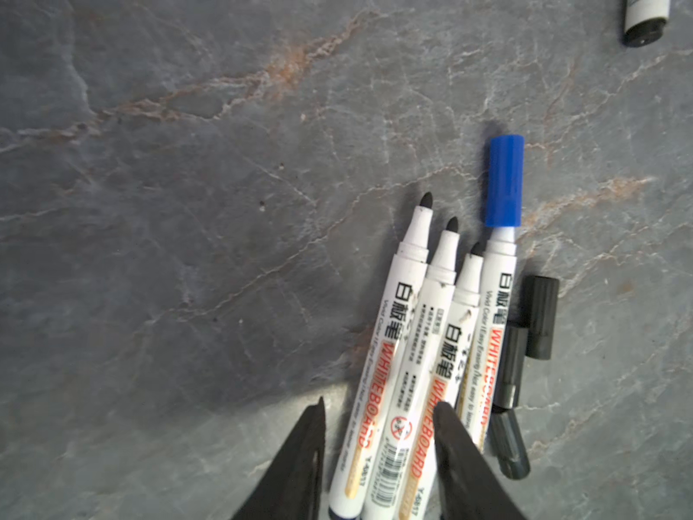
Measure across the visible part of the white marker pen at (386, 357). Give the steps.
Actual size ≈ 1.3 cm
Edges: (368, 352), (400, 361)
Apparent size = √((400 - 368)² + (361 - 352)²) = 33 px
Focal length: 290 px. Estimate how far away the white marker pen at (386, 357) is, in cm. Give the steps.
Depth = focal length × actual size / apparent size = 290 × 1.3 / 33 = 11.4 cm
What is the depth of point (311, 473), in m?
0.086
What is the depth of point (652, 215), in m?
0.155
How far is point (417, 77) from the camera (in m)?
0.115
